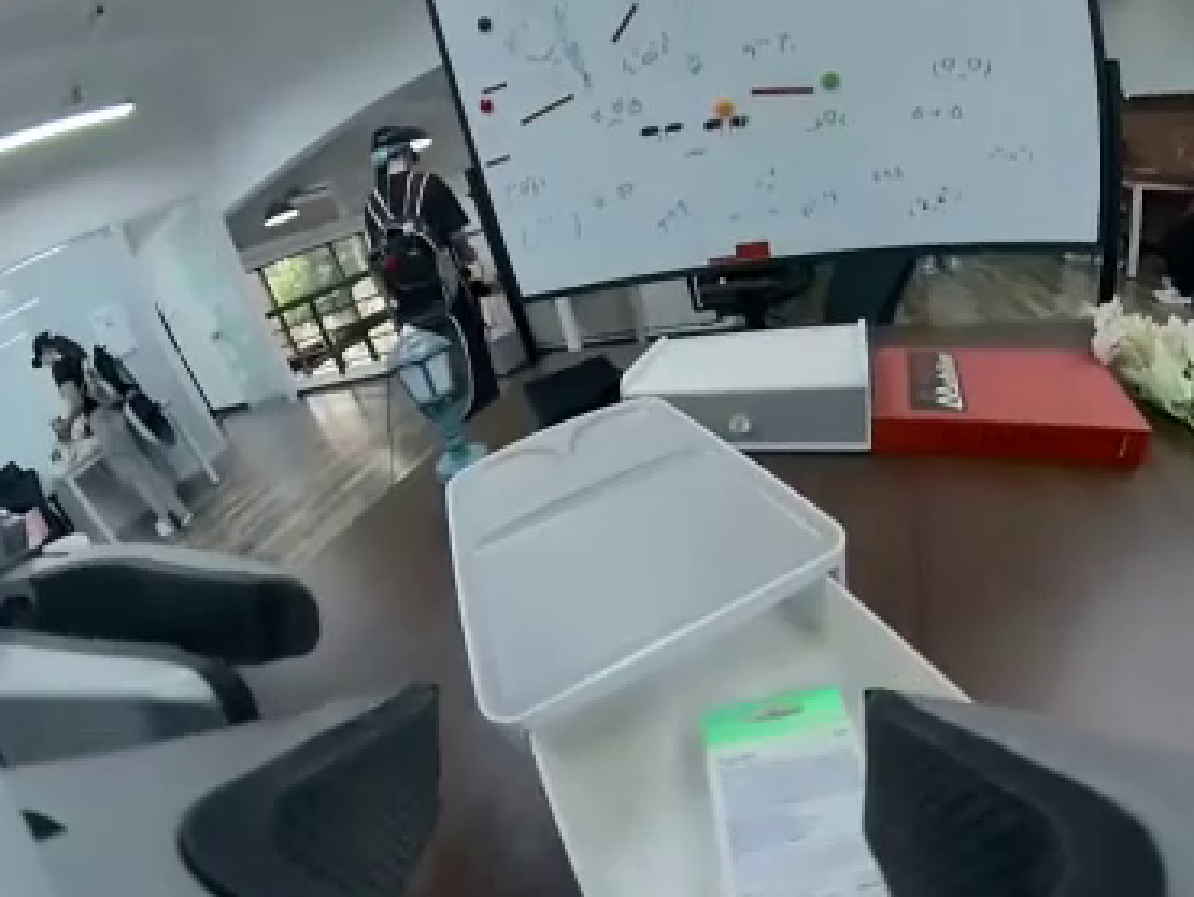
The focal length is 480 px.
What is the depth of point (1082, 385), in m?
0.37
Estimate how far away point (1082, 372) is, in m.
0.39
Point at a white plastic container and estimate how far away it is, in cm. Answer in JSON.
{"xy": [611, 543], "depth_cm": 28.7}
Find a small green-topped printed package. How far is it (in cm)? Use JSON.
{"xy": [805, 885], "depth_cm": 14.7}
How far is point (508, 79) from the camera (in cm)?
81.4
